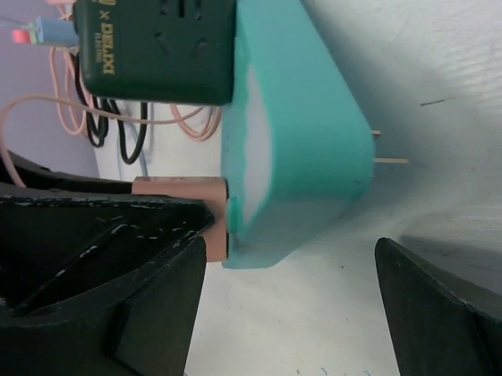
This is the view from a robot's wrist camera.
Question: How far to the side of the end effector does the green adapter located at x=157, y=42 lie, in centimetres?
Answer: 4.9 centimetres to the left.

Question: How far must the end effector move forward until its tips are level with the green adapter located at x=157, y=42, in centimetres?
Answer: 4.8 centimetres.

